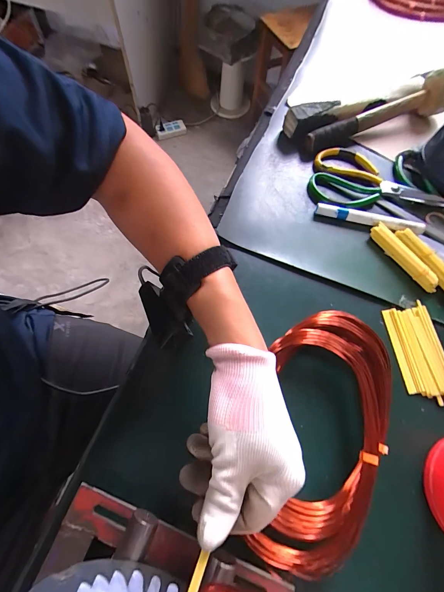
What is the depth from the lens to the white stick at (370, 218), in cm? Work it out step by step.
Opposite edges: (316, 209), (425, 229)
True size across the view ≈ 15.3 cm
Apparent size = √((425 - 316)² + (229 - 209)²) = 111 px
Focal length ≈ 270 px
Depth = focal length × true size / apparent size = 270 × 15.3 / 111 = 37.2 cm
